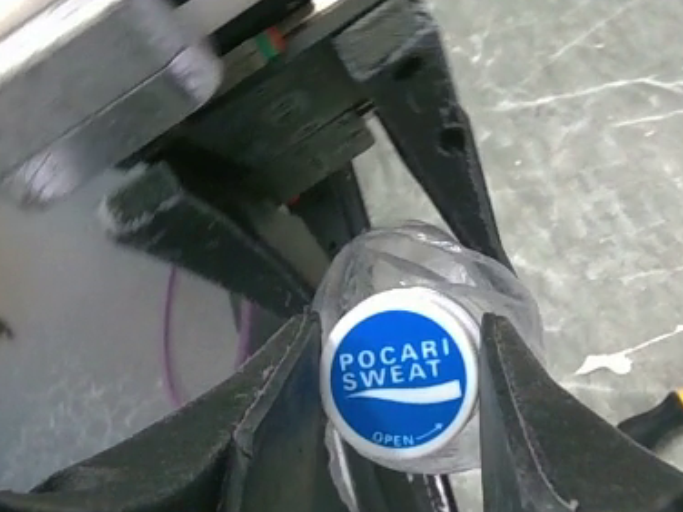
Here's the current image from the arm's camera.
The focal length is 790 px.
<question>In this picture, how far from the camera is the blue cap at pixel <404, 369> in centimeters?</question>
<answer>~11.1 centimetres</answer>
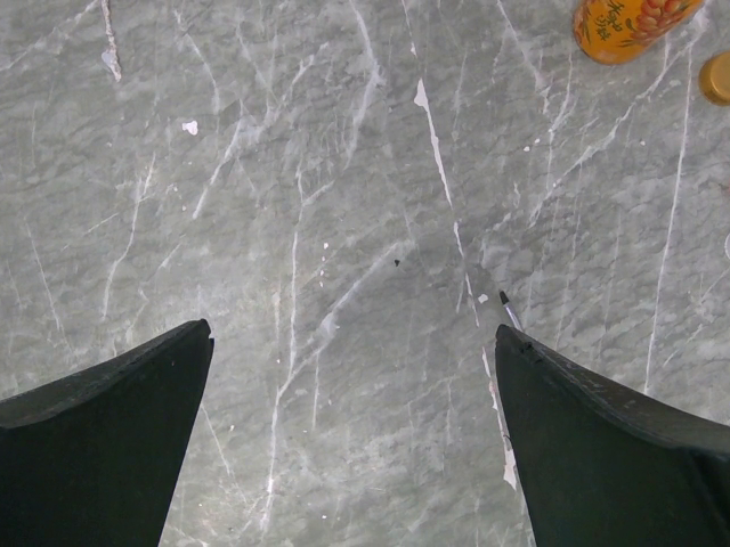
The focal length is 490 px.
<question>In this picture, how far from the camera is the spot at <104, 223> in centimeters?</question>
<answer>~37.5 centimetres</answer>
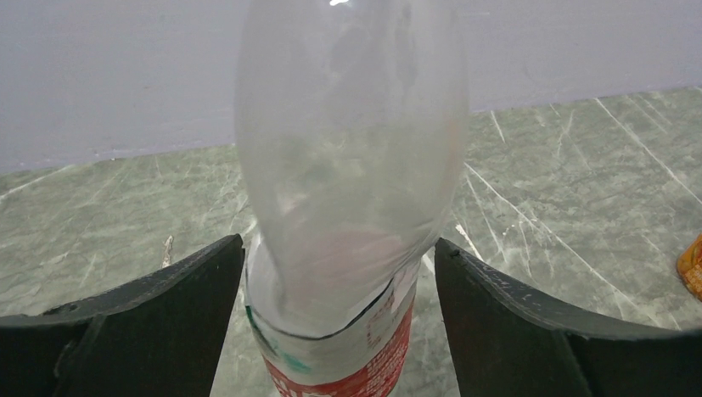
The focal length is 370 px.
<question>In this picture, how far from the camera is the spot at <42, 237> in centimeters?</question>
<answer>~27.8 centimetres</answer>
